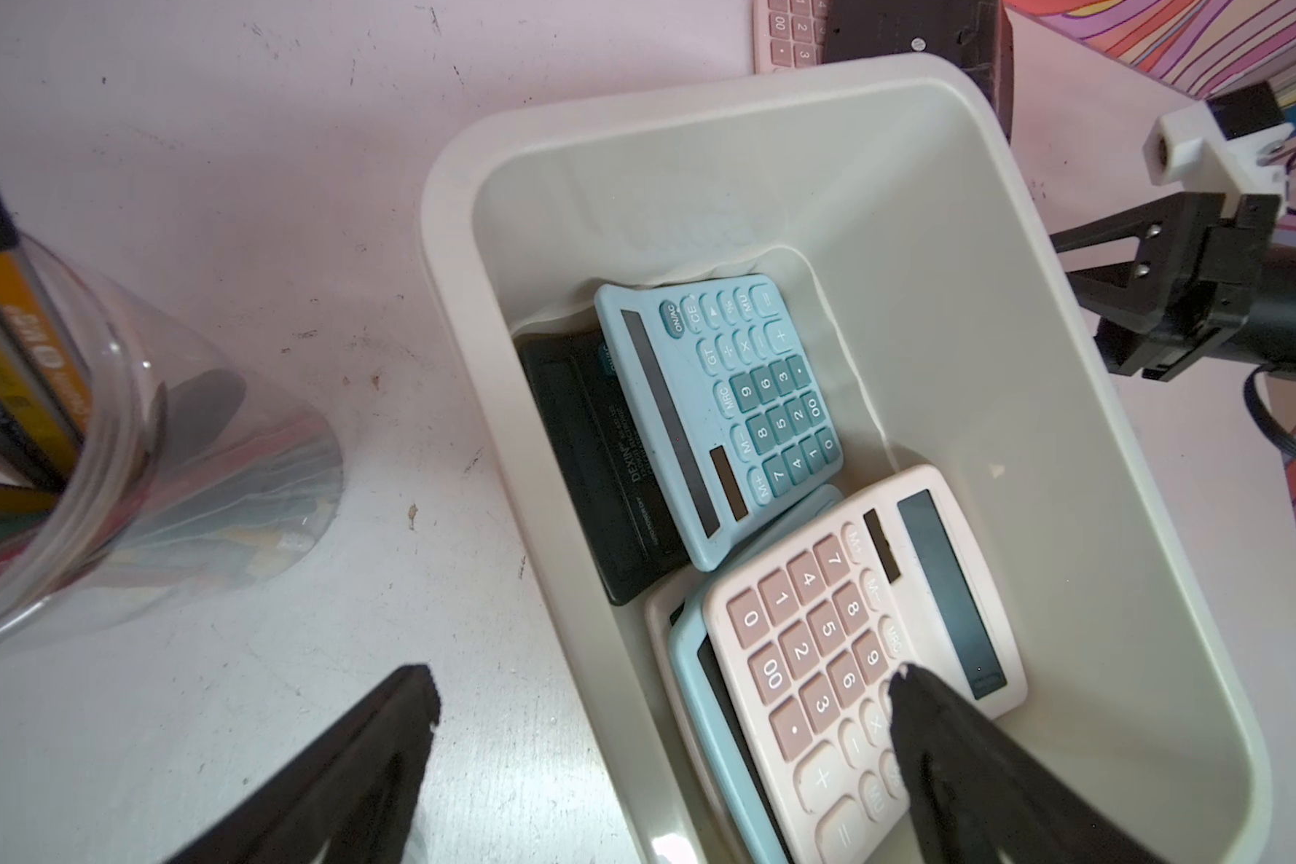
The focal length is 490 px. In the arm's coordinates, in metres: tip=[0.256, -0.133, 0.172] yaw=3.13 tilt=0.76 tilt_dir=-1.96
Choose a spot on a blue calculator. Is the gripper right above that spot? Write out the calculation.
Blue calculator: pixel (721, 388)
Spot straight below the gripper: (629, 672)
Offset right in the picture ≈ 0.067 m
Offset up in the picture ≈ 0.094 m
Picture right, in the arm's axes = (cos(yaw), sin(yaw)) = (cos(3.13), sin(3.13)) = (-1.000, 0.012)
Picture up, in the arm's axes = (-sin(yaw), cos(yaw)) = (-0.012, -1.000)
Move = offset right × picture right + offset up × picture up = 0.067 × (-1.000, 0.012) + 0.094 × (-0.012, -1.000) = (-0.068, -0.093) m
New position = tip + move = (0.256, -0.133) + (-0.068, -0.093) = (0.188, -0.226) m
Distance to move = √((-0.068)² + (-0.093)²) = 0.115 m
Lined up (within 0.02 m)? 0.115 ≥ 0.02, so no
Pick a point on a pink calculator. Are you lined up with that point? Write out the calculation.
Pink calculator: pixel (798, 36)
Spot straight below the gripper: (629, 672)
Offset right in the picture ≈ 0.160 m
Offset up in the picture ≈ 0.366 m
Picture right, in the arm's axes = (cos(yaw), sin(yaw)) = (cos(3.13), sin(3.13)) = (-1.000, 0.012)
Picture up, in the arm's axes = (-sin(yaw), cos(yaw)) = (-0.012, -1.000)
Move = offset right × picture right + offset up × picture up = 0.160 × (-1.000, 0.012) + 0.366 × (-0.012, -1.000) = (-0.164, -0.364) m
New position = tip + move = (0.256, -0.133) + (-0.164, -0.364) = (0.092, -0.497) m
Distance to move = √((-0.164)² + (-0.364)²) = 0.399 m
Lined up (within 0.02 m)? 0.399 ≥ 0.02, so no
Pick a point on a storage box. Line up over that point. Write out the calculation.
Storage box: pixel (838, 179)
Spot straight below the gripper: (629, 672)
Offset right in the picture ≈ 0.106 m
Offset up in the picture ≈ 0.177 m
Picture right, in the arm's axes = (cos(yaw), sin(yaw)) = (cos(3.13), sin(3.13)) = (-1.000, 0.012)
Picture up, in the arm's axes = (-sin(yaw), cos(yaw)) = (-0.012, -1.000)
Move = offset right × picture right + offset up × picture up = 0.106 × (-1.000, 0.012) + 0.177 × (-0.012, -1.000) = (-0.108, -0.176) m
New position = tip + move = (0.256, -0.133) + (-0.108, -0.176) = (0.148, -0.309) m
Distance to move = √((-0.108)² + (-0.176)²) = 0.206 m
Lined up to begin with (within 0.02 m)? 0.206 ≥ 0.02, so no
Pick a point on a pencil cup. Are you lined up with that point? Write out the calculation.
Pencil cup: pixel (201, 495)
Spot straight below the gripper: (629, 672)
Offset right in the picture ≈ -0.107 m
Offset up in the picture ≈ 0.039 m
Picture right, in the arm's axes = (cos(yaw), sin(yaw)) = (cos(3.13), sin(3.13)) = (-1.000, 0.012)
Picture up, in the arm's axes = (-sin(yaw), cos(yaw)) = (-0.012, -1.000)
Move = offset right × picture right + offset up × picture up = -0.107 × (-1.000, 0.012) + 0.039 × (-0.012, -1.000) = (0.107, -0.040) m
New position = tip + move = (0.256, -0.133) + (0.107, -0.040) = (0.363, -0.173) m
Distance to move = √(0.107² + (-0.040)²) = 0.114 m
Lined up (within 0.02 m)? 0.114 ≥ 0.02, so no
